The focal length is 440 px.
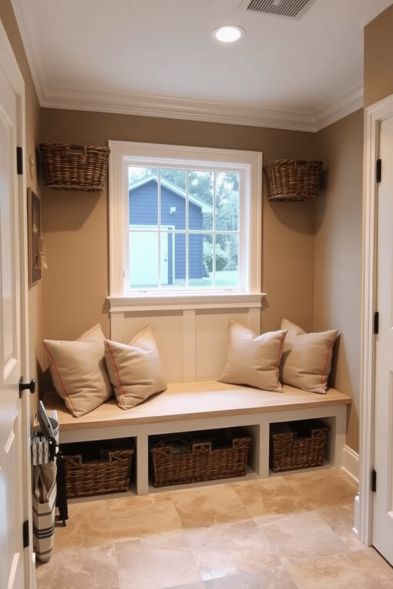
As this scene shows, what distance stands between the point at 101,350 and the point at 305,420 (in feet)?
5.26

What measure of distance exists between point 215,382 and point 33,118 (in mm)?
2132

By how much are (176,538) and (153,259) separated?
6.00ft

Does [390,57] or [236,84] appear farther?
[236,84]

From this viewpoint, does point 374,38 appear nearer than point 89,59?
Yes

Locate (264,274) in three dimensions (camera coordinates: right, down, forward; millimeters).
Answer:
(531, -159, 3402)

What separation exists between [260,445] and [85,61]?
8.47 ft

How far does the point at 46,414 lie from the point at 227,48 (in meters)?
2.17

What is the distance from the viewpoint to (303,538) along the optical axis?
7.45 ft

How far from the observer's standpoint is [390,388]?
6.67 ft

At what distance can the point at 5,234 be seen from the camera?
149cm

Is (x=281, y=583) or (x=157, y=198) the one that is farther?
(x=157, y=198)

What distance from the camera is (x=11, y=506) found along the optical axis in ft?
5.13

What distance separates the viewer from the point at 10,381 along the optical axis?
1.52 metres

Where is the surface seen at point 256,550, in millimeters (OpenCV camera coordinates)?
(297, 1277, 2178)

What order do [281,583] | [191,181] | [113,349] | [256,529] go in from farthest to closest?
1. [191,181]
2. [113,349]
3. [256,529]
4. [281,583]

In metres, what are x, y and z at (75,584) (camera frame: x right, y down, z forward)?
(-0.54, 1.29, 1.95)

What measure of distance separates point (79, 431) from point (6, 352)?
125 centimetres

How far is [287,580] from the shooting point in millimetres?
1975

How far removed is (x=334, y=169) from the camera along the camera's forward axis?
10.3 feet

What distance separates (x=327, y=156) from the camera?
10.6ft

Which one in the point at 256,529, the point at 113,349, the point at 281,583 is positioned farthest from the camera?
the point at 113,349

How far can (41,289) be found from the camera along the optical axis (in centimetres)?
294
